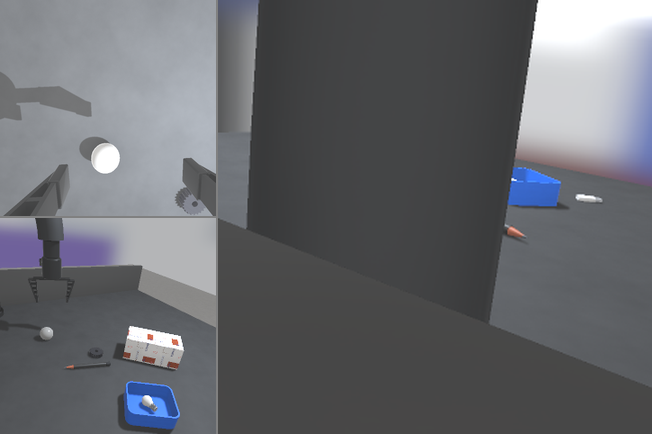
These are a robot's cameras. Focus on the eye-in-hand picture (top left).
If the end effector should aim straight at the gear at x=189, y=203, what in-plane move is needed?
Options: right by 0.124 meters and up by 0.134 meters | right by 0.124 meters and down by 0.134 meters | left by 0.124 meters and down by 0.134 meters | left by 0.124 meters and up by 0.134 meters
right by 0.124 meters and down by 0.134 meters
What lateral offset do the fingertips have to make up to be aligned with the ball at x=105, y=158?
left by 0.019 meters
